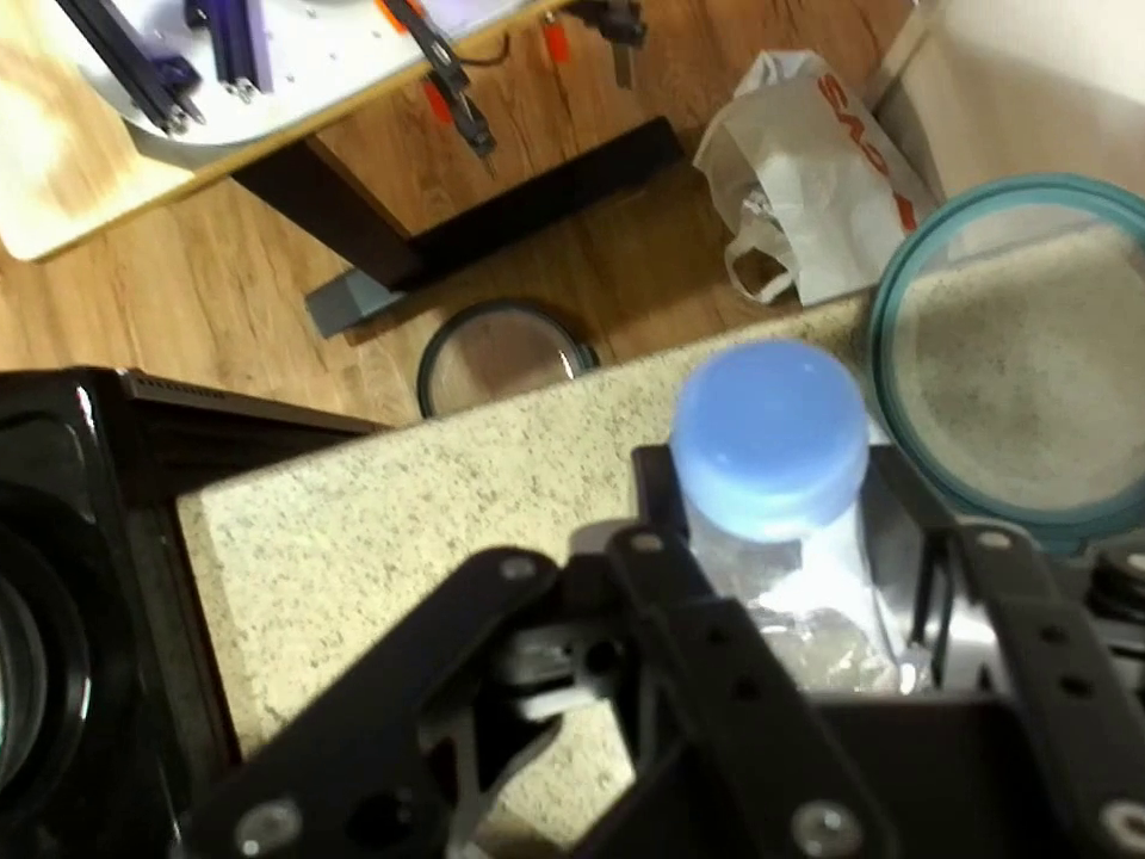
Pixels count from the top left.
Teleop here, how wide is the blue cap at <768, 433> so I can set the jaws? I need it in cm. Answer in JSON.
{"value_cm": 3.2}
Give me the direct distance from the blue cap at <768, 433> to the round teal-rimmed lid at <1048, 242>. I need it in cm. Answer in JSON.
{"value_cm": 60.5}
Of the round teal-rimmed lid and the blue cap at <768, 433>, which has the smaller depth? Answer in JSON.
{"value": "blue cap"}
